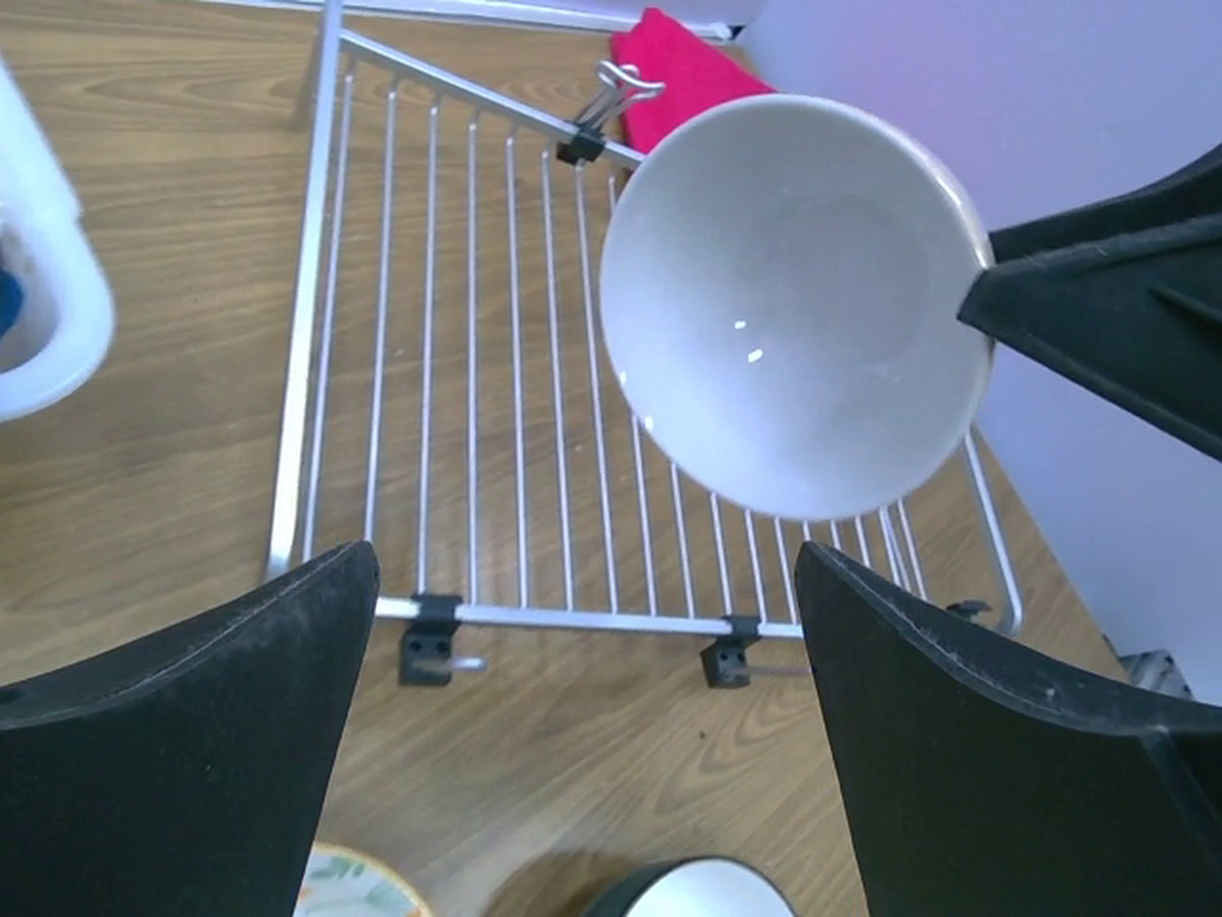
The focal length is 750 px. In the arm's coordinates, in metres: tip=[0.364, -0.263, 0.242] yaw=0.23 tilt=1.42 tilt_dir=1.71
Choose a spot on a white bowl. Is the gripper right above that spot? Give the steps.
White bowl: at (795, 253)
Spot straight below the gripper: (333, 735)
Offset right in the image ≈ 0.058 m
Offset up in the image ≈ 0.102 m
Image right, in the arm's axes = (cos(yaw), sin(yaw)) = (cos(0.23), sin(0.23)) = (0.974, 0.228)
Image up, in the arm's axes = (-sin(yaw), cos(yaw)) = (-0.228, 0.974)
Move = offset right · image right + offset up · image up = 0.058 · (0.974, 0.228) + 0.102 · (-0.228, 0.974) = (0.033, 0.113) m
Goal = tip + move = (0.364, -0.263) + (0.033, 0.113) = (0.397, -0.150) m
Distance to move = √(0.033² + 0.113²) = 0.118 m
Lined up (within 0.02 m)? 0.118 ≥ 0.02, so no
